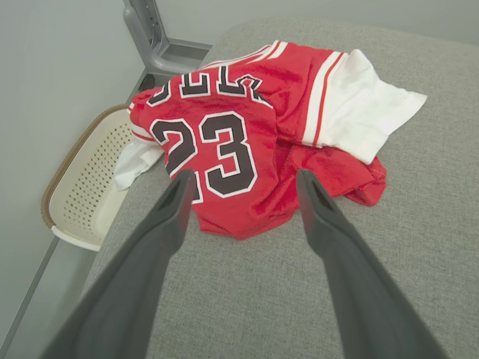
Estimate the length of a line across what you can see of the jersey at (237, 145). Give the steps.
True size ≈ 36.7 cm
Edge pixels: (113, 178), (426, 96)
Size in the image = √((426 − 113)² + (178 − 96)²) = 324 px
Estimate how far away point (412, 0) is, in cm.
54.1
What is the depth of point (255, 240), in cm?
21.4
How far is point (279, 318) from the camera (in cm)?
18.6
